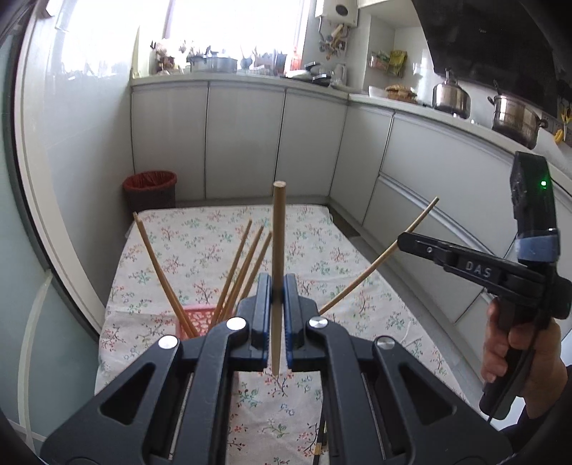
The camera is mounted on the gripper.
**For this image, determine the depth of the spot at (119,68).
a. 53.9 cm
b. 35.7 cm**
a

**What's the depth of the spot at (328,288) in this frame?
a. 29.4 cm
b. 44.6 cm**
b

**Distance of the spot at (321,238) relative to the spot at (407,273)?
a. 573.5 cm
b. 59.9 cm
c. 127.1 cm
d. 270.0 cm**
b

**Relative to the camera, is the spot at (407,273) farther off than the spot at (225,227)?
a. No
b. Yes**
b

